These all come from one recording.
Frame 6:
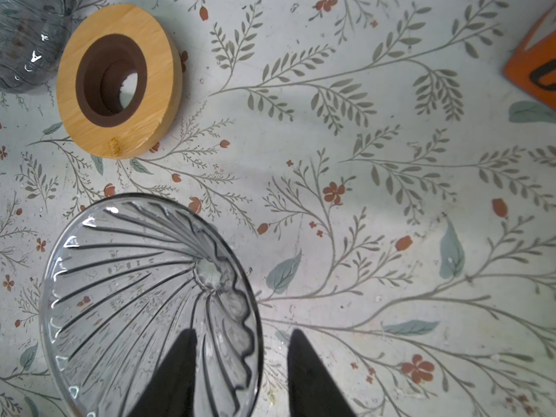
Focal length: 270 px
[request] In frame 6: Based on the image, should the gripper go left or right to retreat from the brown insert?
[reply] Right.
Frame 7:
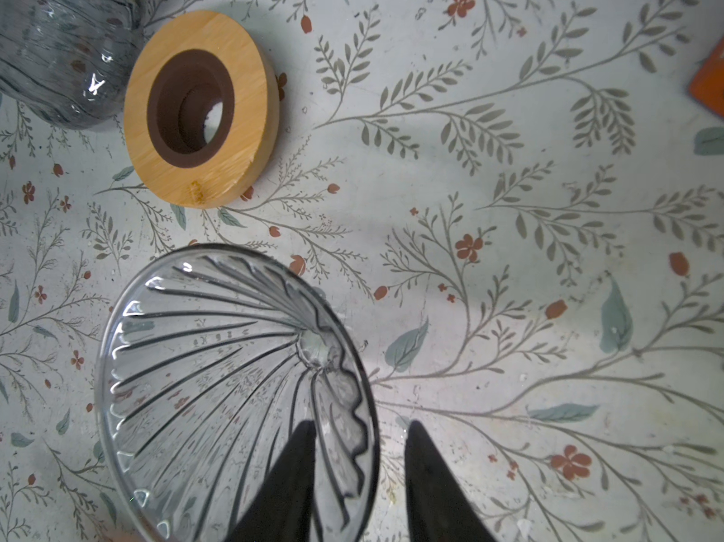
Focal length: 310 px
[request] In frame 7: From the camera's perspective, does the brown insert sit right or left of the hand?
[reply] Left.
